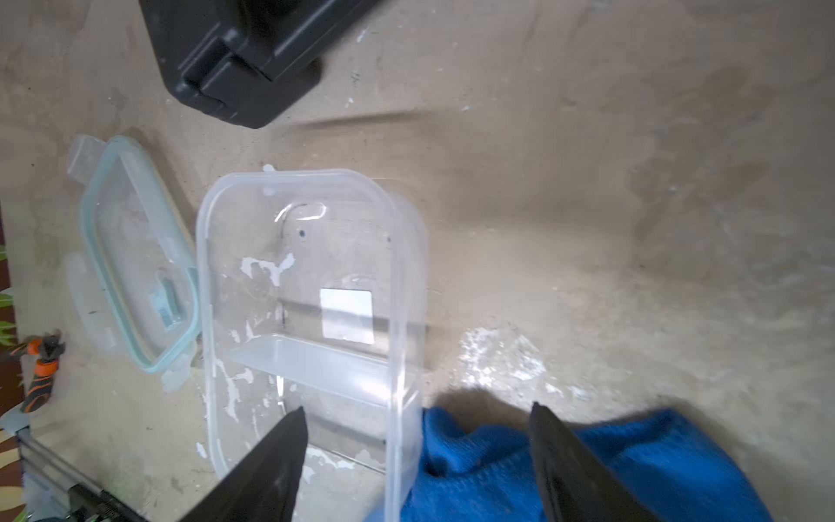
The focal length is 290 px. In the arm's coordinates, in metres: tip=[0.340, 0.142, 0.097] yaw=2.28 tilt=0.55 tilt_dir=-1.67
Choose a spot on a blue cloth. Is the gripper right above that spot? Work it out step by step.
Blue cloth: at (476, 483)
Spot straight below the gripper: (475, 338)
Gap right in the picture ≈ 0.007 m
Gap up in the picture ≈ -0.067 m
Picture right, in the arm's axes = (cos(yaw), sin(yaw)) = (cos(2.28), sin(2.28)) = (-0.651, 0.759)
Picture up, in the arm's axes = (-sin(yaw), cos(yaw)) = (-0.759, -0.651)
Move = gap right × picture right + gap up × picture up = 0.007 × (-0.651, 0.759) + (-0.067) × (-0.759, -0.651) = (0.046, 0.049) m
New position = tip + move = (0.340, 0.142) + (0.046, 0.049) = (0.386, 0.191) m
Distance to move = √(0.046² + 0.049²) = 0.067 m
Lined up (within 0.02 m)? 0.067 ≥ 0.02, so no
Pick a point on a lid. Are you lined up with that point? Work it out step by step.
Lid: at (140, 252)
Spot straight below the gripper: (475, 338)
Gap right in the picture ≈ -0.353 m
Gap up in the picture ≈ 0.040 m
Picture right, in the arm's axes = (cos(yaw), sin(yaw)) = (cos(2.28), sin(2.28)) = (-0.651, 0.759)
Picture up, in the arm's axes = (-sin(yaw), cos(yaw)) = (-0.759, -0.651)
Move = gap right × picture right + gap up × picture up = -0.353 × (-0.651, 0.759) + 0.040 × (-0.759, -0.651) = (0.199, -0.294) m
New position = tip + move = (0.340, 0.142) + (0.199, -0.294) = (0.539, -0.152) m
Distance to move = √(0.199² + (-0.294)²) = 0.355 m
Lined up (within 0.02 m)? 0.355 ≥ 0.02, so no
